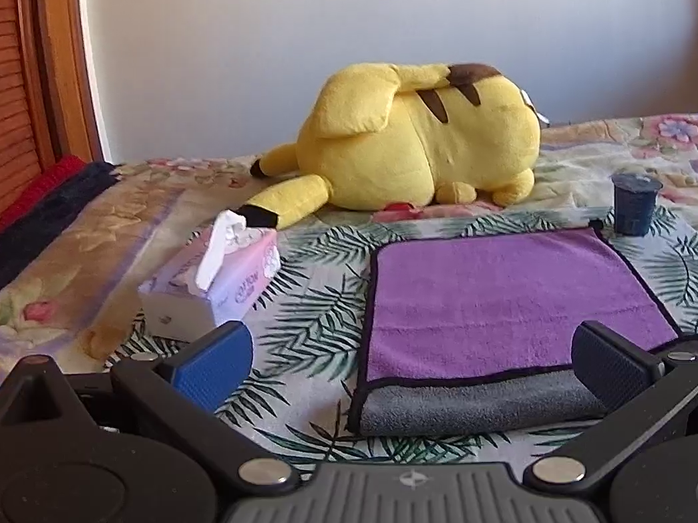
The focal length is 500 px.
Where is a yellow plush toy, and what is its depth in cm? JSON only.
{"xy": [386, 135], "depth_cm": 72.1}
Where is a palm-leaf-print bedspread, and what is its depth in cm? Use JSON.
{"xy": [304, 324], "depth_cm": 45.3}
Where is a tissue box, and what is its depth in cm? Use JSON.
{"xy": [178, 315], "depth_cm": 41.3}
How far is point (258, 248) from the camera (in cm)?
49.8
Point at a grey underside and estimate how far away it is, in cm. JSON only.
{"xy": [553, 397], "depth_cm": 32.6}
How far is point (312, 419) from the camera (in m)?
0.338
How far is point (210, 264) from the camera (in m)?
0.422
